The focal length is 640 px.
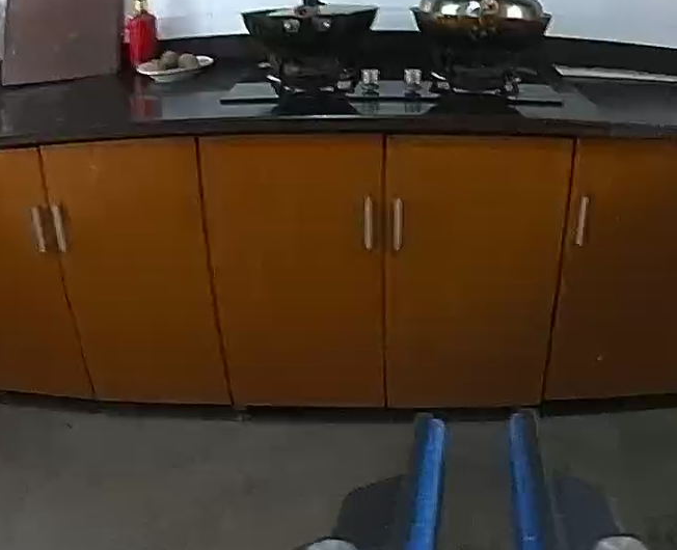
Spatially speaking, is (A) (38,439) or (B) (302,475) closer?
(B) (302,475)

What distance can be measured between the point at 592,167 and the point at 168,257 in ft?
2.89

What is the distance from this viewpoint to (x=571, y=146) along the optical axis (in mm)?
1147

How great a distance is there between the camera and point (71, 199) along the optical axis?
1.28 meters

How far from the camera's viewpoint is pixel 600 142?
1137 millimetres

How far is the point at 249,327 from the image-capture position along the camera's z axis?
139.6 cm

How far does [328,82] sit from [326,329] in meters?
0.53

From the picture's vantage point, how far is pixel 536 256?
1.26 m

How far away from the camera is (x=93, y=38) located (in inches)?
62.87

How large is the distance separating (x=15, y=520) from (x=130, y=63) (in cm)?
118.0

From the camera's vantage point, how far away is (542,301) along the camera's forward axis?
1311 mm

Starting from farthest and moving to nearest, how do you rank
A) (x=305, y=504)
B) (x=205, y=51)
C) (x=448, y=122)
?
(x=205, y=51) → (x=305, y=504) → (x=448, y=122)

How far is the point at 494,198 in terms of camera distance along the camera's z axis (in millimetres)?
1210

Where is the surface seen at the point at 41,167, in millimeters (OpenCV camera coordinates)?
(-646, -221, 1256)

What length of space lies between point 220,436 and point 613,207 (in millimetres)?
1017

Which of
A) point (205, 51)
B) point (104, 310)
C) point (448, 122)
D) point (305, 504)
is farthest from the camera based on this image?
point (205, 51)

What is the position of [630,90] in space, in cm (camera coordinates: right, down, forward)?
(68.1, -44.7, 137.0)

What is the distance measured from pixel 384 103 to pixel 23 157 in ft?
2.56

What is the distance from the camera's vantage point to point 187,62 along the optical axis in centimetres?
155.1

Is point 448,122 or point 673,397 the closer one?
point 448,122

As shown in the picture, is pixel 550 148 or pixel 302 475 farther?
pixel 302 475

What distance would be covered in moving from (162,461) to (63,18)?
1195 mm

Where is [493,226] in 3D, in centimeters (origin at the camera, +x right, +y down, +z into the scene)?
(30.4, -9.6, 123.7)
